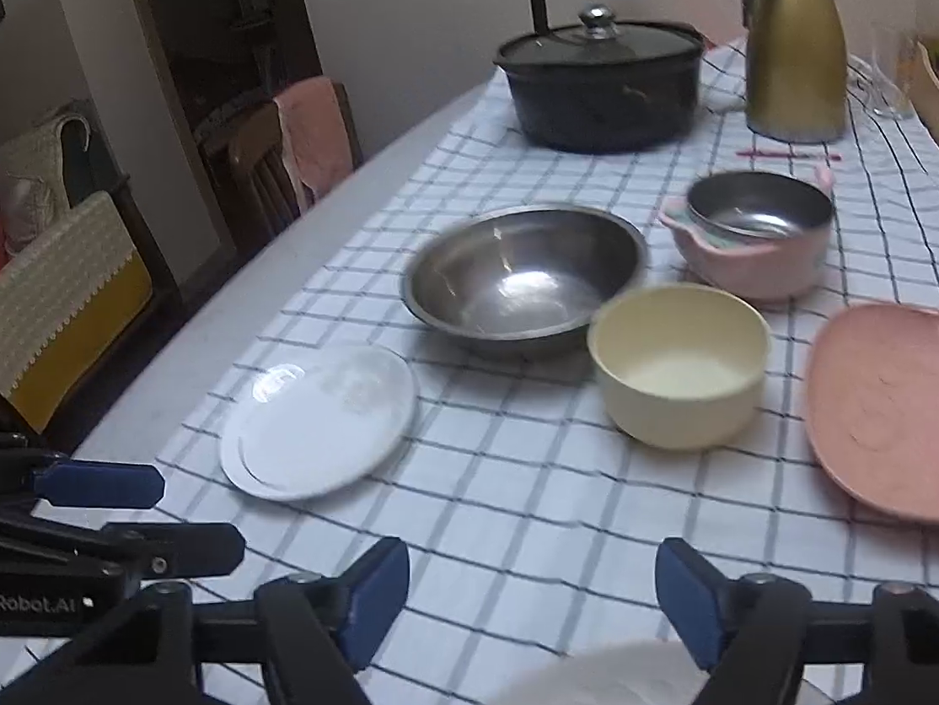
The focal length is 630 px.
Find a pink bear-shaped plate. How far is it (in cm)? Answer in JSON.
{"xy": [919, 419], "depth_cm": 35.9}
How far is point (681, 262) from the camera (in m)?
0.520
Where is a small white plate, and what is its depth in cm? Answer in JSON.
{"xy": [319, 419], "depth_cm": 43.4}
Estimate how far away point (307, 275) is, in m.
0.595
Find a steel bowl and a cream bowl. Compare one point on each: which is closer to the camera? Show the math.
Steel bowl: at (522, 275), depth ≈ 52.2 cm
Cream bowl: at (677, 359), depth ≈ 41.4 cm
Depths: 41.4 < 52.2
Closer: cream bowl
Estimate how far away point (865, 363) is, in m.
0.395
